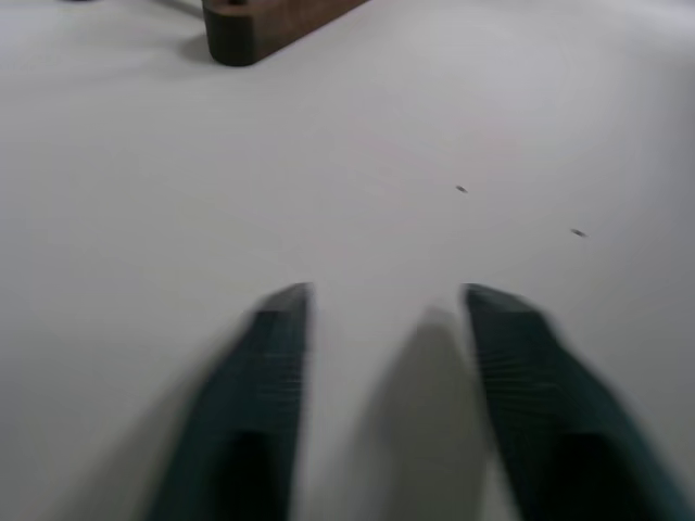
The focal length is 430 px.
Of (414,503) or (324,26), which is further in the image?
(324,26)

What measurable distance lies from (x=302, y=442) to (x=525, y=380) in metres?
0.042

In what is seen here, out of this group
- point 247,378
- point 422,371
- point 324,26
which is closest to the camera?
point 247,378

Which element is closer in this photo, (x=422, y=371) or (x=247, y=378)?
(x=247, y=378)

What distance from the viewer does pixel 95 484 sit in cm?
7.1

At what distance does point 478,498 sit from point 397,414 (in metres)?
0.021

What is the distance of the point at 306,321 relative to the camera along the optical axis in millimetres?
96

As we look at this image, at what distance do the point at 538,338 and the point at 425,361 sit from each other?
0.081 ft

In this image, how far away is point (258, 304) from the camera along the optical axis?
96 mm

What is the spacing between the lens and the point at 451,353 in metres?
0.096

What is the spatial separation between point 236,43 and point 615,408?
0.176 metres

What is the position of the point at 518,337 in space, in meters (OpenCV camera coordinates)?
(0.033, 0.015, 0.083)

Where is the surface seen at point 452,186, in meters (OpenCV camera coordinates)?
(0.034, -0.023, 0.137)

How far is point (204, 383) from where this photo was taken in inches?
3.06

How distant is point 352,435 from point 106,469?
4.4 centimetres

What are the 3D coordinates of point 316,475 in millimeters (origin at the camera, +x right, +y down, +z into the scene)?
(-6, 40, 79)

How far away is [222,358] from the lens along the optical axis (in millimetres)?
84

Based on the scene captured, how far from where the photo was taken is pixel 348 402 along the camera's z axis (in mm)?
88

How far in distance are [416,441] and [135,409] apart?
5.3cm

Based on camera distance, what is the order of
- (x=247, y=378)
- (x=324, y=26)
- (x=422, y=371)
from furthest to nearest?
(x=324, y=26) → (x=422, y=371) → (x=247, y=378)

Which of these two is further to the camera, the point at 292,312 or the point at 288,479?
the point at 292,312

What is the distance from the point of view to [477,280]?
0.355 ft

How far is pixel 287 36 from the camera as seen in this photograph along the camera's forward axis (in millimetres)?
191
